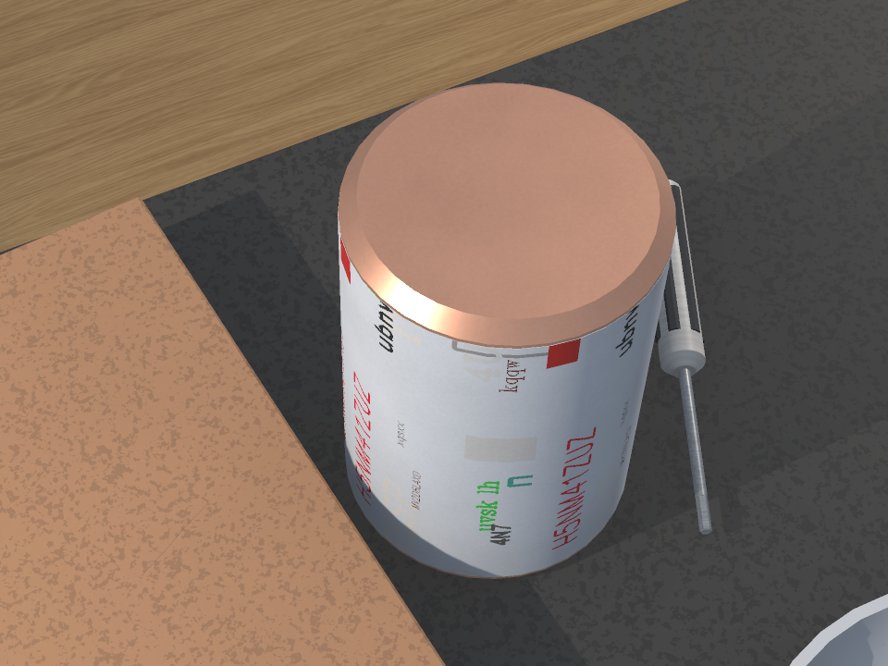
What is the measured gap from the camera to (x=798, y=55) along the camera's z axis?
1.938 ft

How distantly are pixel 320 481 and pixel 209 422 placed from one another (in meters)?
0.033

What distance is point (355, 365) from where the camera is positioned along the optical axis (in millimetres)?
436

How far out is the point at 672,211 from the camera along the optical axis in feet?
1.360

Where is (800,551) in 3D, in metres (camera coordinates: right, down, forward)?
(0.092, 0.056, 0.488)

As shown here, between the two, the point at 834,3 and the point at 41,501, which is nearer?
the point at 41,501

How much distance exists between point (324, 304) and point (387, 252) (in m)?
0.130

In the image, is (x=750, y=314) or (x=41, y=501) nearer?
(x=41, y=501)

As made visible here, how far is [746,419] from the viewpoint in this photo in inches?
20.14

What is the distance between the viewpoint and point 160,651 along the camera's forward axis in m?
0.434

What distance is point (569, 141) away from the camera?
421 mm

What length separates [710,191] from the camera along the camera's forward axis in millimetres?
557

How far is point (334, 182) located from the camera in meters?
0.556

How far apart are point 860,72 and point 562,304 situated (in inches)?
9.07

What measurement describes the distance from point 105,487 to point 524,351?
0.399 ft

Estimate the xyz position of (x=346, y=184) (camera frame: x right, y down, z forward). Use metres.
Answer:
(-0.021, -0.033, 0.416)

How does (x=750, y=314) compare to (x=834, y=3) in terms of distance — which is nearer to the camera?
(x=750, y=314)
